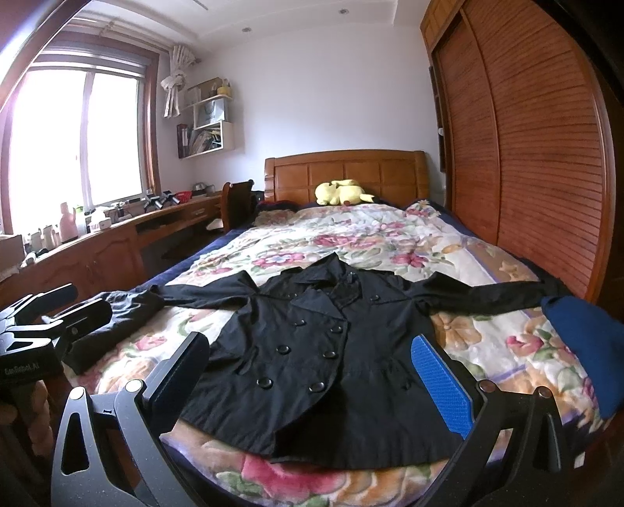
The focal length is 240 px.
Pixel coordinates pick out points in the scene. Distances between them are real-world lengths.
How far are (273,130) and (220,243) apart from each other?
1328mm

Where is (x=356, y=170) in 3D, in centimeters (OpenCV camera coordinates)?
(38.0, -78.2, 186.7)

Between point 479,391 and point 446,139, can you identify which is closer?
point 479,391

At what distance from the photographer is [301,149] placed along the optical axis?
77.23 inches

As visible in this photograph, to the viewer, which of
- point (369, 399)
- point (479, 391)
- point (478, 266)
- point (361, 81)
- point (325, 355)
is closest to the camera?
point (479, 391)

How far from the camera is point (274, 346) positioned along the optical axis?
44.7 cm

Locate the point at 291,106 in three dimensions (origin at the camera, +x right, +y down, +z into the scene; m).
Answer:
(-0.172, -1.421, 1.823)

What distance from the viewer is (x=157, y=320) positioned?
1.837 ft

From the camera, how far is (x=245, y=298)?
0.605 m

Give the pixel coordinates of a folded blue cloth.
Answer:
(585,351)

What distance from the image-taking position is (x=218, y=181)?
219.5cm

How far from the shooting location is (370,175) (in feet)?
6.071

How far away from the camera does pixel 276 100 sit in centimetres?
181.7

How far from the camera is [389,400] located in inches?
11.18

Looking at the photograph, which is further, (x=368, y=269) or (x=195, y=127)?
(x=195, y=127)

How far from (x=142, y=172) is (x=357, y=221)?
177.9 cm

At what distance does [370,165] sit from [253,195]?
99.4 centimetres

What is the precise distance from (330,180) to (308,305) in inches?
61.58
